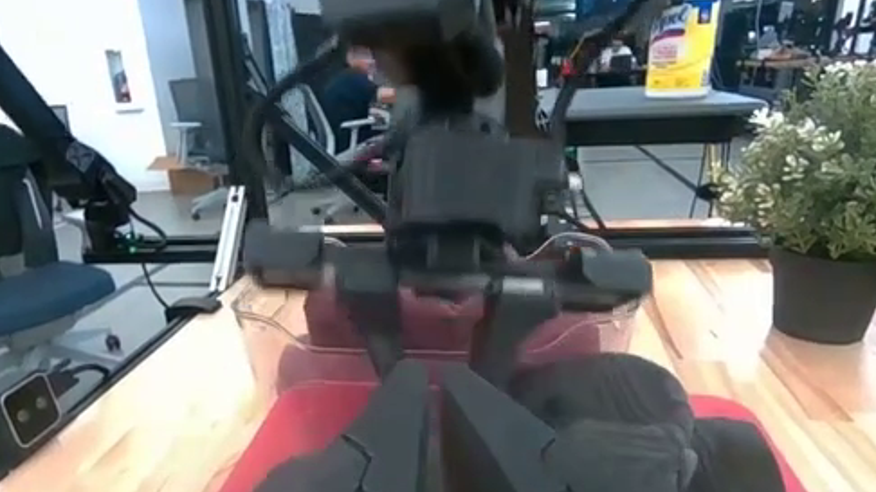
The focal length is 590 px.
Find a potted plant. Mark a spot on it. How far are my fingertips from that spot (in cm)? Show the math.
Where the fingertips would meet: pixel (436, 385), depth ≈ 10.9 cm
Potted plant: pixel (840, 184), depth ≈ 40.5 cm
Ahead = object depth - fingertip depth = 40.5 - 10.9 = 29.6 cm
Right of the fingertips ≈ 31.2 cm
Down from the fingertips ≈ -9.0 cm
Total distance = sqrt(ahead^2 + right^2 + down^2) = sqrt(29.6^2 + 31.2^2 + (-9.0)^2) = 43.9 cm
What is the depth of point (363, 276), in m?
0.258
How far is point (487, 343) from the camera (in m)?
0.254
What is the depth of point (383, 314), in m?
0.259
